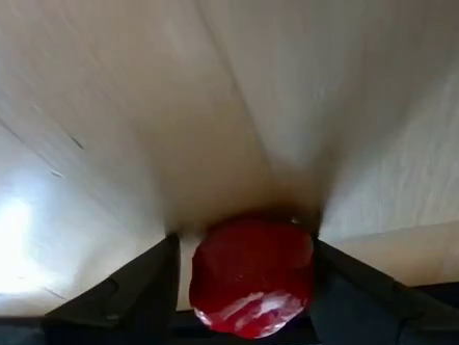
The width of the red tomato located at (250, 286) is 3 centimeters.
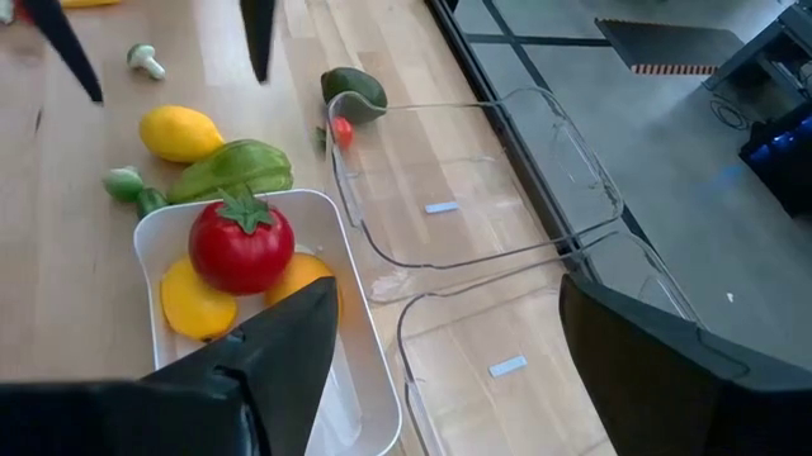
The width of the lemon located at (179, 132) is 5 centimeters.
